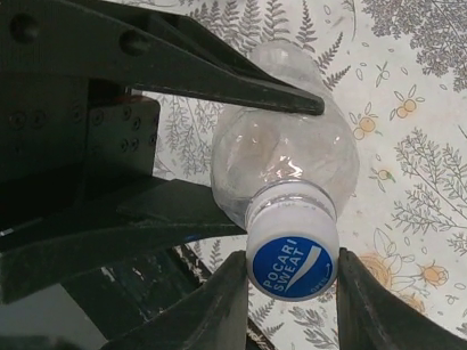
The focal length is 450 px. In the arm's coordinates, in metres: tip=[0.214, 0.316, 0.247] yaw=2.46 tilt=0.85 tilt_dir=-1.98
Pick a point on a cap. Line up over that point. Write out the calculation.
Cap: pixel (292, 250)
Spot straight below the gripper: (294, 261)
Gap right in the picture ~ 0.004 m
Gap up in the picture ~ 0.006 m
Picture right, in the arm's axes = (cos(yaw), sin(yaw)) = (cos(2.46), sin(2.46)) = (-0.777, 0.630)
Picture up, in the arm's axes = (-sin(yaw), cos(yaw)) = (-0.630, -0.777)
Move = gap right * picture right + gap up * picture up = 0.004 * (-0.777, 0.630) + 0.006 * (-0.630, -0.777) = (-0.007, -0.002) m
Target = tip + move = (0.214, 0.316) + (-0.007, -0.002) = (0.207, 0.314) m
Distance to move = sqrt((-0.007)**2 + (-0.002)**2) = 0.007 m
Lined up before the move (within 0.02 m)? 0.007 < 0.02, so yes
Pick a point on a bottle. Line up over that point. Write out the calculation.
Bottle: pixel (284, 169)
Spot straight below the gripper: (294, 261)
Gap right in the picture ~ -0.009 m
Gap up in the picture ~ 0.030 m
Picture right, in the arm's axes = (cos(yaw), sin(yaw)) = (cos(2.46), sin(2.46)) = (-0.777, 0.630)
Picture up, in the arm's axes = (-sin(yaw), cos(yaw)) = (-0.630, -0.777)
Move = gap right * picture right + gap up * picture up = -0.009 * (-0.777, 0.630) + 0.030 * (-0.630, -0.777) = (-0.012, -0.029) m
Target = tip + move = (0.214, 0.316) + (-0.012, -0.029) = (0.202, 0.287) m
Distance to move = sqrt((-0.012)**2 + (-0.029)**2) = 0.031 m
Lined up before the move (within 0.02 m)? 0.031 >= 0.02, so no
